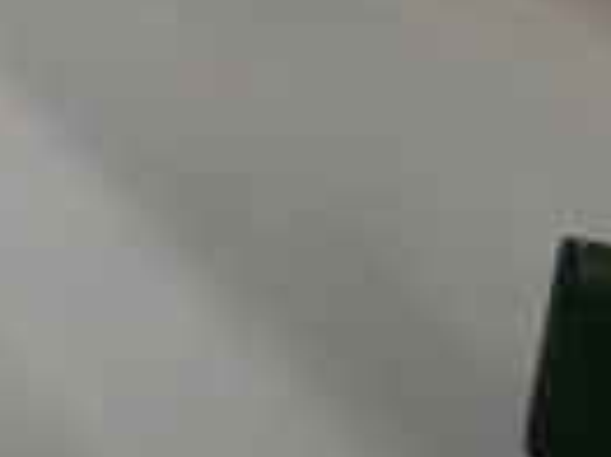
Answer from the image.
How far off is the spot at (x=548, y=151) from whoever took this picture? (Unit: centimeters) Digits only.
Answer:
21.0
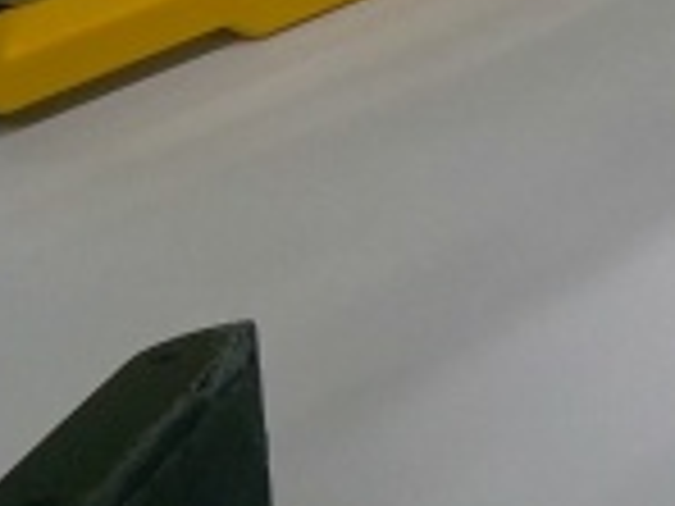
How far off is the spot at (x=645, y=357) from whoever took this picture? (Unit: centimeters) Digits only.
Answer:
21.2
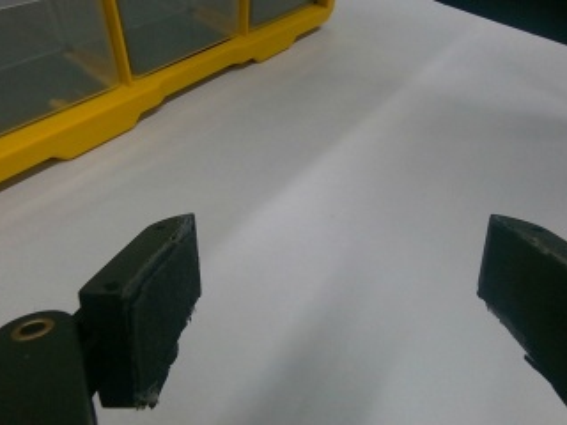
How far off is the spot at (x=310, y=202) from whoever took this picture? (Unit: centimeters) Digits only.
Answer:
25.4
